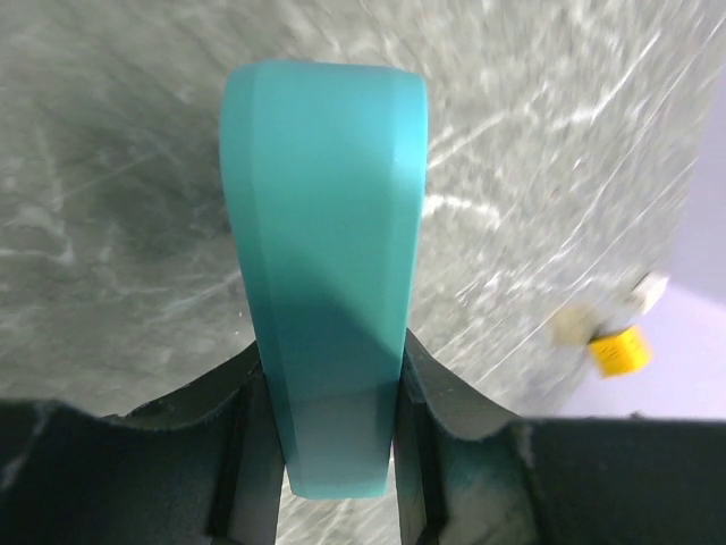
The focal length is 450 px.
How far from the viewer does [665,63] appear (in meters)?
0.399

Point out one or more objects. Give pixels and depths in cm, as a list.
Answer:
- teal plug (327,250): 7.4 cm

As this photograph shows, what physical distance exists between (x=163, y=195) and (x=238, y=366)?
9.3 cm

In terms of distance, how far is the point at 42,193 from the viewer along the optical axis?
13.9cm

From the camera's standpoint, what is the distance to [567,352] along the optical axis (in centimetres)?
65.4

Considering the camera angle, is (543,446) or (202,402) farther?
(202,402)

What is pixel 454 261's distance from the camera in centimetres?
32.1

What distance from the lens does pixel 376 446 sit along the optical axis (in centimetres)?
11.5

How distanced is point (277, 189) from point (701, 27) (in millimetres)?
530

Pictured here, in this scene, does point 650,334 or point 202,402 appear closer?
point 202,402

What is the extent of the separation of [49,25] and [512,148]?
0.261m

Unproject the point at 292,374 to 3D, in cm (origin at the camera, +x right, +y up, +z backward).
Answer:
(-1.5, -2.1, -9.5)

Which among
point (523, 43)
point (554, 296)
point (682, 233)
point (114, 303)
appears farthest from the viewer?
point (682, 233)

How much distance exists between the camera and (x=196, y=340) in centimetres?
20.5

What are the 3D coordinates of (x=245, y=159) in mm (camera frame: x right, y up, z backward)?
(-17, 17, -63)

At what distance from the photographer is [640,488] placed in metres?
0.030

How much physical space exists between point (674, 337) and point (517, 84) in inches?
32.06

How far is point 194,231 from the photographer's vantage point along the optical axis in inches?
7.03
